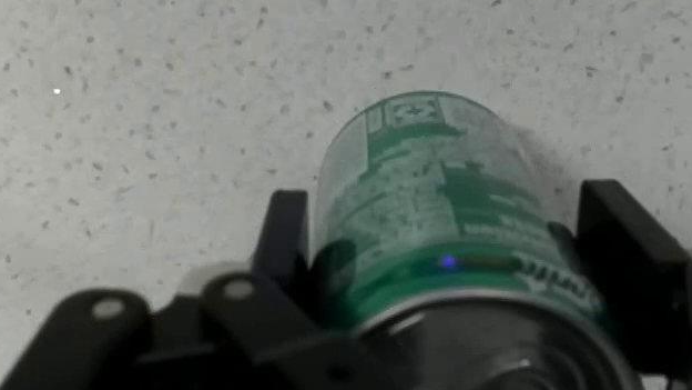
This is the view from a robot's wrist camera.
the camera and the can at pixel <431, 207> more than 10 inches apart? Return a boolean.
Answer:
false
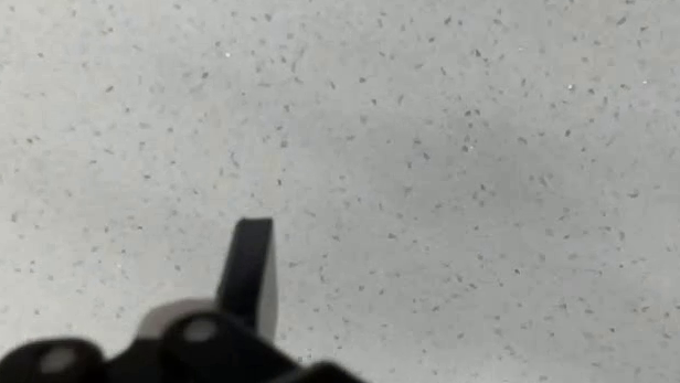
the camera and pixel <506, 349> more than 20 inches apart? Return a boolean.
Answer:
false
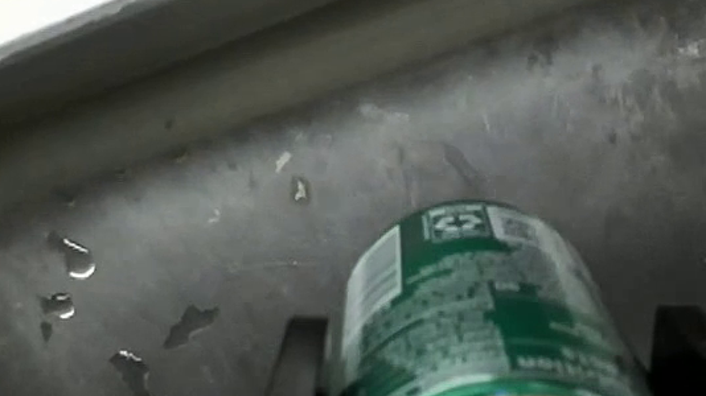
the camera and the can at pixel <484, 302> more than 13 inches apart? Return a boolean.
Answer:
false
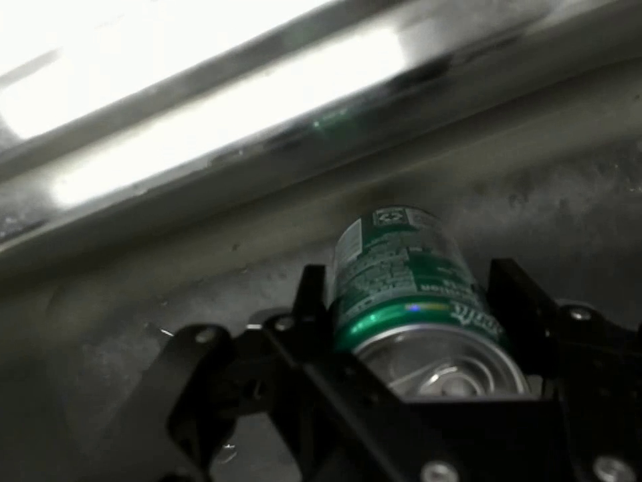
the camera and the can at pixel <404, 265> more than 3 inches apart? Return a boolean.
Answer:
true
